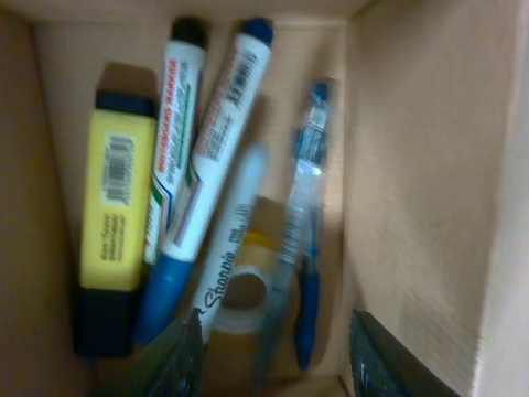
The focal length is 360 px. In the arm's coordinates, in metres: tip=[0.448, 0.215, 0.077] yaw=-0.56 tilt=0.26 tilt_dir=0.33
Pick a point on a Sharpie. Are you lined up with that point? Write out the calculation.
Sharpie: at (226, 265)
Where the gripper would land: (252, 238)
Error right in the image ≈ -0.012 m
Error up in the image ≈ -0.007 m
Image right, in the arm's axes = (cos(yaw), sin(yaw)) = (cos(-0.56), sin(-0.56)) = (0.847, -0.531)
Image up, in the arm's axes = (-sin(yaw), cos(yaw)) = (0.531, 0.847)
Move = error right * image right + error up * image up = -0.012 * (0.847, -0.531) + (-0.007) * (0.531, 0.847) = (-0.014, 0.000) m
Goal = tip + move = (0.448, 0.215) + (-0.014, 0.000) = (0.434, 0.215) m
Length of the move = sqrt((-0.014)^2 + 0.000^2) = 0.014 m
Lined up (within 0.02 m)? 0.014 < 0.02, so yes
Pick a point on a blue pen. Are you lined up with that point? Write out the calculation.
Blue pen: at (304, 220)
Where the gripper would land: (252, 238)
Error right in the image ≈ 0.027 m
Error up in the image ≈ 0.006 m
Image right, in the arm's axes = (cos(yaw), sin(yaw)) = (cos(-0.56), sin(-0.56)) = (0.847, -0.531)
Image up, in the arm's axes = (-sin(yaw), cos(yaw)) = (0.531, 0.847)
Move = error right * image right + error up * image up = 0.027 * (0.847, -0.531) + 0.006 * (0.531, 0.847) = (0.026, -0.009) m
Goal = tip + move = (0.448, 0.215) + (0.026, -0.009) = (0.474, 0.206) m
Length of the move = sqrt(0.026^2 + (-0.009)^2) = 0.028 m
Lined up (within 0.02 m)? 0.028 >= 0.02, so no
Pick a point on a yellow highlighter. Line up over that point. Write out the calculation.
Yellow highlighter: at (117, 210)
Where the gripper would land: (252, 238)
Error right in the image ≈ -0.056 m
Error up in the image ≈ 0.017 m
Image right, in the arm's axes = (cos(yaw), sin(yaw)) = (cos(-0.56), sin(-0.56)) = (0.847, -0.531)
Image up, in the arm's axes = (-sin(yaw), cos(yaw)) = (0.531, 0.847)
Move = error right * image right + error up * image up = -0.056 * (0.847, -0.531) + 0.017 * (0.531, 0.847) = (-0.038, 0.044) m
Goal = tip + move = (0.448, 0.215) + (-0.038, 0.044) = (0.410, 0.259) m
Length of the move = sqrt((-0.038)^2 + 0.044^2) = 0.058 m
Lined up before moving (within 0.02 m)? 0.058 >= 0.02, so no
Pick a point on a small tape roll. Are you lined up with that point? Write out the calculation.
Small tape roll: at (243, 292)
Where the gripper would land: (252, 238)
Error right in the image ≈ -0.004 m
Error up in the image ≈ -0.029 m
Image right, in the arm's axes = (cos(yaw), sin(yaw)) = (cos(-0.56), sin(-0.56)) = (0.847, -0.531)
Image up, in the arm's axes = (-sin(yaw), cos(yaw)) = (0.531, 0.847)
Move = error right * image right + error up * image up = -0.004 * (0.847, -0.531) + (-0.029) * (0.531, 0.847) = (-0.019, -0.022) m
Goal = tip + move = (0.448, 0.215) + (-0.019, -0.022) = (0.429, 0.193) m
Length of the move = sqrt((-0.019)^2 + (-0.022)^2) = 0.029 m
Lined up (within 0.02 m)? 0.029 >= 0.02, so no
